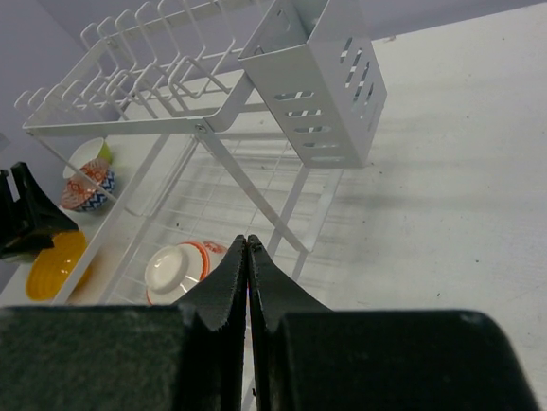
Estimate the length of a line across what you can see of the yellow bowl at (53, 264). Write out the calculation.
True size ≈ 12.3 cm
Edge pixels: (31, 299), (75, 231)
Size in pixels = √((75 − 31)² + (299 − 231)²) = 81 px
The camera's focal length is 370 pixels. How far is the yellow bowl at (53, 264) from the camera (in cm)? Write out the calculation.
Depth = focal length × true size / size in pixels = 370 × 12.3 / 81 = 56.2 cm
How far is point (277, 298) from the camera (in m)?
0.082
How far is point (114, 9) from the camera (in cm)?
77.7
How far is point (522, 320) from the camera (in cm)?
28.4
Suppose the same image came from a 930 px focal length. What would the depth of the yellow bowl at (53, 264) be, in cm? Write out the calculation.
Depth = focal length × true size / size in pixels = 930 × 12.3 / 81 = 141.2 cm
